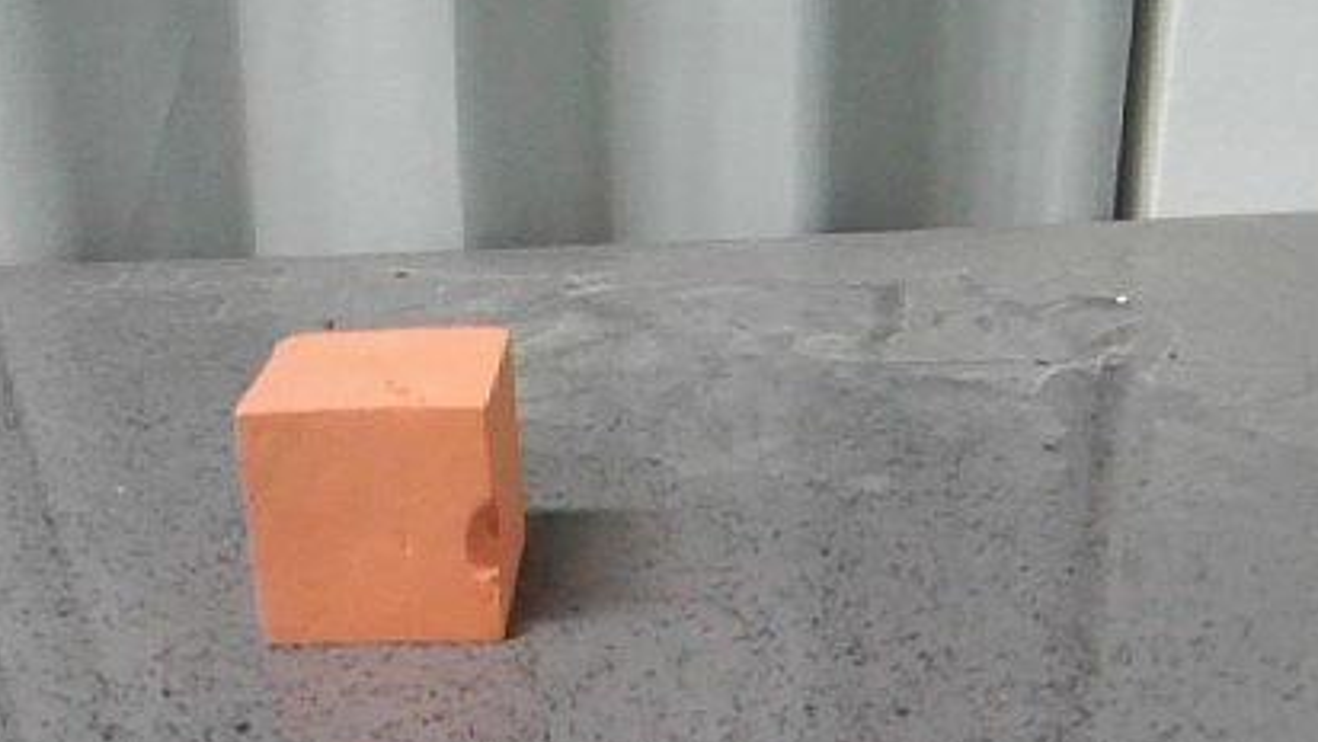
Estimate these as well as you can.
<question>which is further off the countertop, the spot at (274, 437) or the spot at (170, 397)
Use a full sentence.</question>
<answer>Of the spot at (274, 437) and the spot at (170, 397), the spot at (274, 437) is higher.</answer>
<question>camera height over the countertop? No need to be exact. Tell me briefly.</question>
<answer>The camera is 18 cm above the countertop.</answer>
